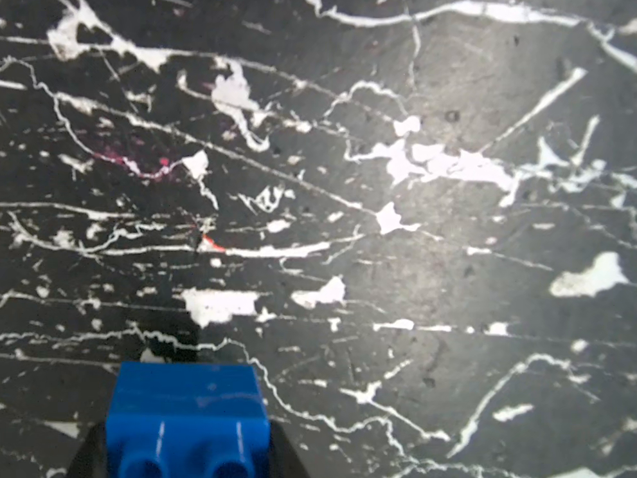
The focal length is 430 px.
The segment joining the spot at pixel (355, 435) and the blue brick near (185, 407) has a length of 2.7 in.
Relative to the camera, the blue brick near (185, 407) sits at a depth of 3.4 in.
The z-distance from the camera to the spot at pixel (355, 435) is 5.5 in.
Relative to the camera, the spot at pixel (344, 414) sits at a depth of 5.3 in.
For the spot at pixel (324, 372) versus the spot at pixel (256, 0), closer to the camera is the spot at pixel (256, 0).
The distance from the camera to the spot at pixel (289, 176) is 4.4 in.
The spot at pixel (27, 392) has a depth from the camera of 4.2 in.
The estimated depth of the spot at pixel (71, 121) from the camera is 3.6 in.
